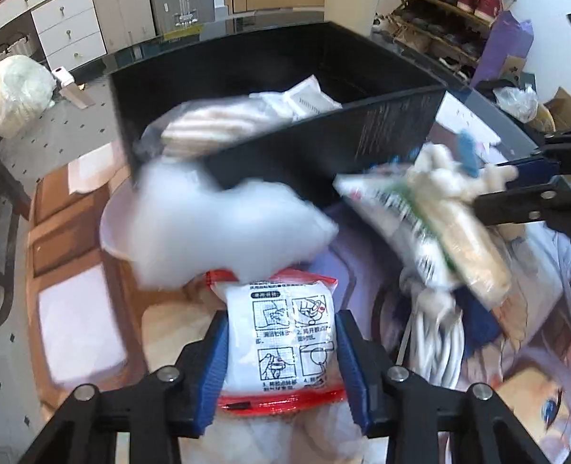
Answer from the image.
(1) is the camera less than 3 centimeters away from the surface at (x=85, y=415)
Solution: No
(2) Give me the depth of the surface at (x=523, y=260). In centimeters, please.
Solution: ~16.3 centimeters
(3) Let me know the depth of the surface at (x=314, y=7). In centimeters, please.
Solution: ~189.6 centimeters
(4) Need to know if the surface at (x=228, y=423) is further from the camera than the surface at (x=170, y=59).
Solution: No
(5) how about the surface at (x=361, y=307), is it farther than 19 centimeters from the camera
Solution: No
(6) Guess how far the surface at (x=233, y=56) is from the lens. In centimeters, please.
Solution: ~17.6 centimeters
